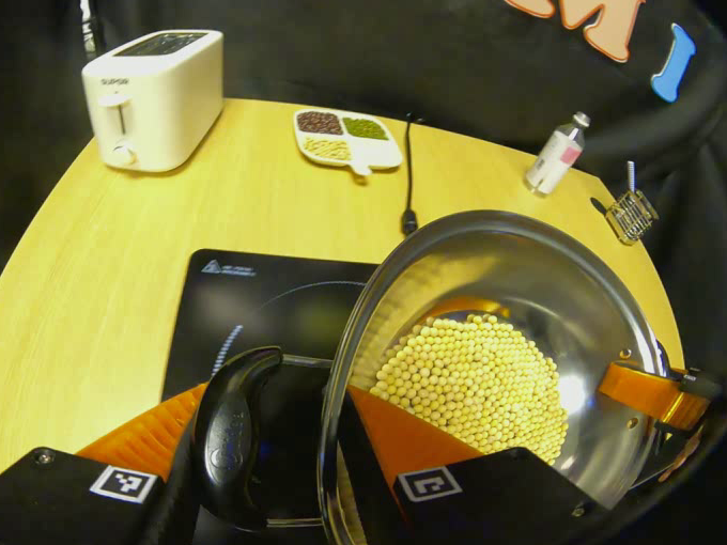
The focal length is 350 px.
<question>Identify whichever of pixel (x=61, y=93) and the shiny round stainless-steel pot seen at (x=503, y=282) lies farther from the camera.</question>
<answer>pixel (x=61, y=93)</answer>
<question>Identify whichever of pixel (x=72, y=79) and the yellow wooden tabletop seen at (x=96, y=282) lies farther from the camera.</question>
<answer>pixel (x=72, y=79)</answer>
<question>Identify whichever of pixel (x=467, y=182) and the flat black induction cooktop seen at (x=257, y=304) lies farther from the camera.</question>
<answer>pixel (x=467, y=182)</answer>
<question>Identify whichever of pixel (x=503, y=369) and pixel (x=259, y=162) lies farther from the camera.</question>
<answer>pixel (x=259, y=162)</answer>
